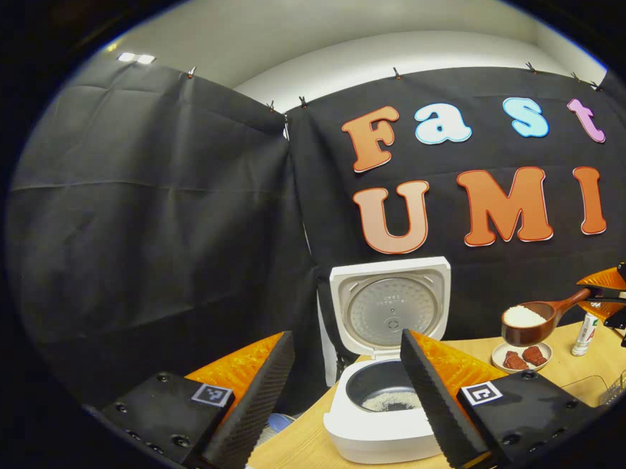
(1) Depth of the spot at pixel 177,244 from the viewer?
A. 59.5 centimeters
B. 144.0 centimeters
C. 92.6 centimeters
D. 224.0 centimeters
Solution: A.
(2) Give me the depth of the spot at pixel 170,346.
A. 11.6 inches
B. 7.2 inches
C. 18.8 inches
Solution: C.
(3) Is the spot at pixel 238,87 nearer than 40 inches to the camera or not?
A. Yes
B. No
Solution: B.
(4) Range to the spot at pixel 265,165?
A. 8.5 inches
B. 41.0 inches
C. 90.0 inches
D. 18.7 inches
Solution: B.
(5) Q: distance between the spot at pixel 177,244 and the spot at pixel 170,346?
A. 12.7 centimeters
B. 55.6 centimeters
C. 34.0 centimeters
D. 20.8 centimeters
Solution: C.
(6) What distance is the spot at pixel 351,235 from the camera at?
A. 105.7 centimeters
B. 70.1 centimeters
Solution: A.
